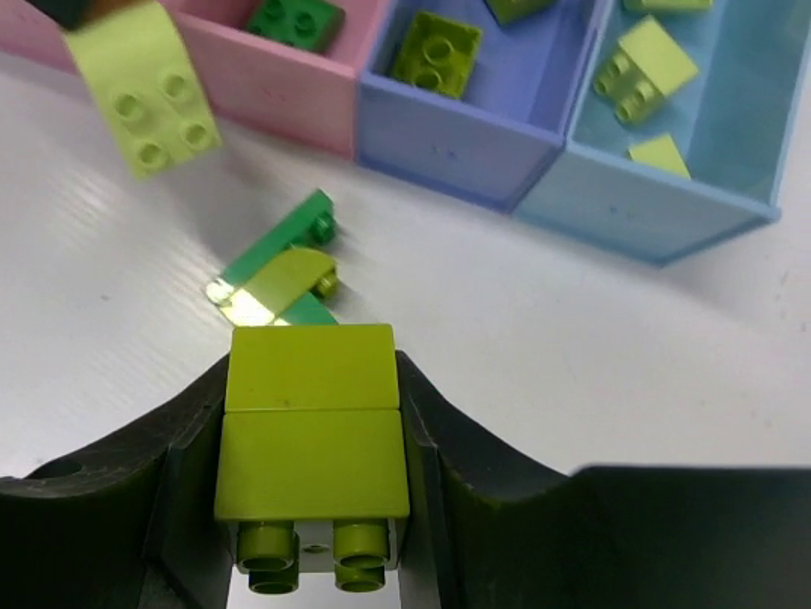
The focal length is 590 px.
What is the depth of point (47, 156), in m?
0.280
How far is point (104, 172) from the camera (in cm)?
27.8
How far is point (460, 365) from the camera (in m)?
0.258
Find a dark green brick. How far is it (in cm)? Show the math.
Pixel: (296, 14)
Opposite edges: (260, 4), (335, 36)
Size in the image = √((335 - 260)² + (36 - 4)²) = 82 px
Actual size ≈ 3.7 cm
Depth = focal length · actual size / size in the image = 590 · 3.7 / 82 = 26.6 cm
